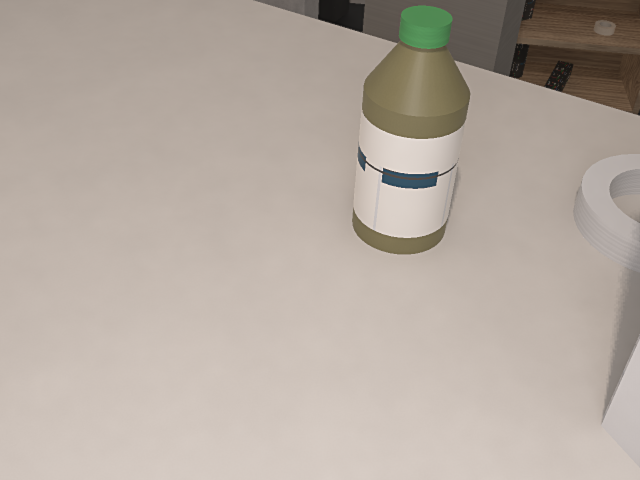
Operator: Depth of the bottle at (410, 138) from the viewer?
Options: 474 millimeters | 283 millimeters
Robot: 474 millimeters
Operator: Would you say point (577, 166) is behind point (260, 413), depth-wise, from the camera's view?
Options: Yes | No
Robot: Yes
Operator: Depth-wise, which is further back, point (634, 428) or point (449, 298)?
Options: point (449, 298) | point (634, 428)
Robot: point (449, 298)
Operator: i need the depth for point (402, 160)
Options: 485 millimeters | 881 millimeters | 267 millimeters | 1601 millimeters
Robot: 485 millimeters
